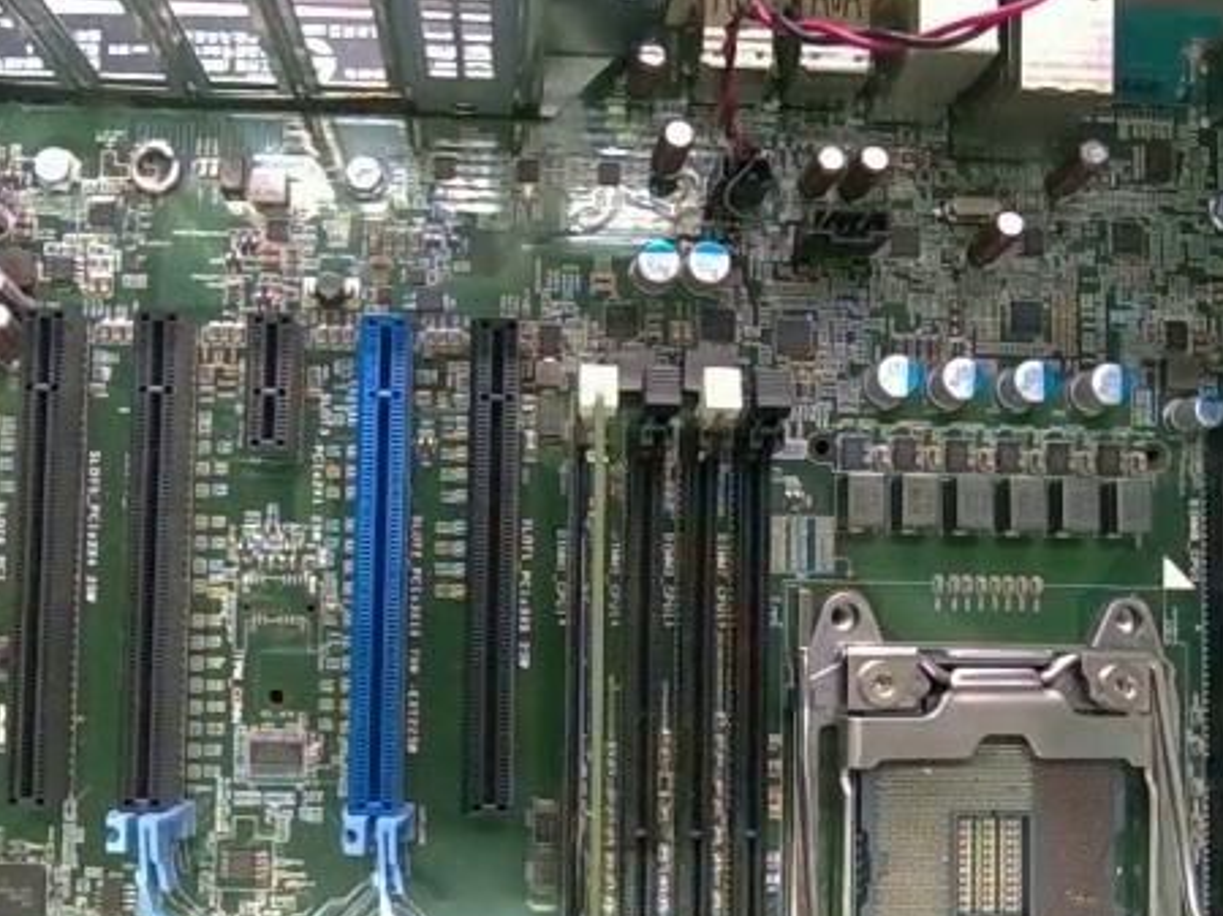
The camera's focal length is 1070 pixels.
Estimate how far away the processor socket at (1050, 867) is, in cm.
21.0
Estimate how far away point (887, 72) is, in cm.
19.6
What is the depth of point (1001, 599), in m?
0.208
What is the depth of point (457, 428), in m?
0.206
